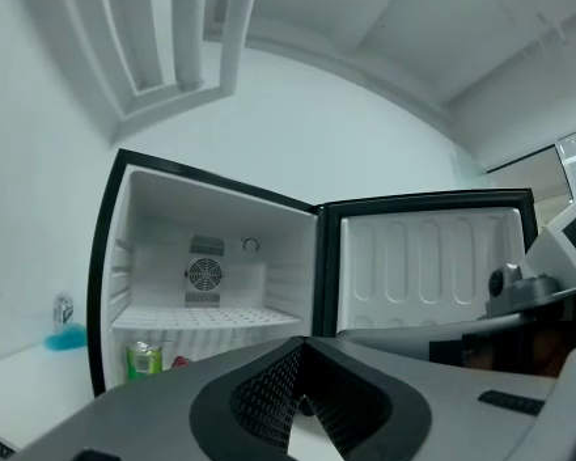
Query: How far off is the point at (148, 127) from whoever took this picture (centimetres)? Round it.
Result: 77cm
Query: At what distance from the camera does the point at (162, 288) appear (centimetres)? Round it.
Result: 42cm
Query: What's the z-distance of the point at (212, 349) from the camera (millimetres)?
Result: 453mm
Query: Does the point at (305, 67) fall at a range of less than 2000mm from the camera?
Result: Yes
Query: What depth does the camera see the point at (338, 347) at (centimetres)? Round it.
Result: 9cm
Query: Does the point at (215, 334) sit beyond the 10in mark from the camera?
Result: Yes
